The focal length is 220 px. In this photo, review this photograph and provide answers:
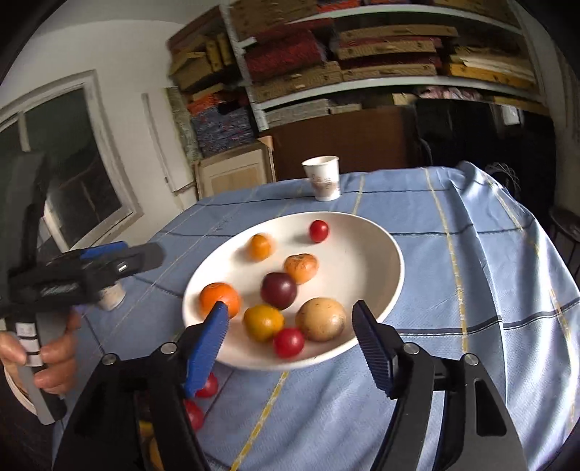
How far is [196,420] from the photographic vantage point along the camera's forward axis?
0.134 m

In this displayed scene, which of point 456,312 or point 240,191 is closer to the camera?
point 456,312

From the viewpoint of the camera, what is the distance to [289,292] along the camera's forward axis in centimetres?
21.9

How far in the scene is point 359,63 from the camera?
852 millimetres

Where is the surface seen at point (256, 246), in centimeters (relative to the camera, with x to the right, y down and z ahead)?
(-4.8, -0.2, 30.3)

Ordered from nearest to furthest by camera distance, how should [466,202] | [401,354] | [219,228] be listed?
[401,354] → [466,202] → [219,228]

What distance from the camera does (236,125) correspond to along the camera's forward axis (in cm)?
136.7

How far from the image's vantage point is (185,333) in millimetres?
85

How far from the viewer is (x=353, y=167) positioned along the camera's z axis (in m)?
1.169

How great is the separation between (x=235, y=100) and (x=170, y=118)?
52.0 centimetres

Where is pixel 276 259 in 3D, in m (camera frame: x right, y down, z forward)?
(-0.021, 0.018, 0.316)

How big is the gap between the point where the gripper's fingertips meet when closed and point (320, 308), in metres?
0.061

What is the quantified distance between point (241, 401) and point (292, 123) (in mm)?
1332

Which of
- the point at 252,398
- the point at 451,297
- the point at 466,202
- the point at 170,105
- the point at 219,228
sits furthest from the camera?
the point at 170,105

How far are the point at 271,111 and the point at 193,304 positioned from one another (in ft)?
4.381

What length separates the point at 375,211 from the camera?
14.63 inches

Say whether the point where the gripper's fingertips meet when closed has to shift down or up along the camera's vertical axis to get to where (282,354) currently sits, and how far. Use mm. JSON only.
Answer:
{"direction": "down", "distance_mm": 51}

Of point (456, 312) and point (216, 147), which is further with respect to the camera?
point (216, 147)

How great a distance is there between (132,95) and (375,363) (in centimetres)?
180.2

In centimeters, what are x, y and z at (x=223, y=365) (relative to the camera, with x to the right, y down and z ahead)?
(-6.9, 12.0, 19.6)

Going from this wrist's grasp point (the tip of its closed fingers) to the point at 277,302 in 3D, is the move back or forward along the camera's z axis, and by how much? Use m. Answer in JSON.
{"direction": "forward", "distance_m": 0.088}

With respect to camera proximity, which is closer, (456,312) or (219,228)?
(456,312)

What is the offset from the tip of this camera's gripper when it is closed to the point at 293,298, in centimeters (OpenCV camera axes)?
(0.1, 1.5, 9.3)

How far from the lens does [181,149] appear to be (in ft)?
4.672

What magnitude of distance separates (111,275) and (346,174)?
53.7 cm

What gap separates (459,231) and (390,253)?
143 mm

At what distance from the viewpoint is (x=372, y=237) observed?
269mm
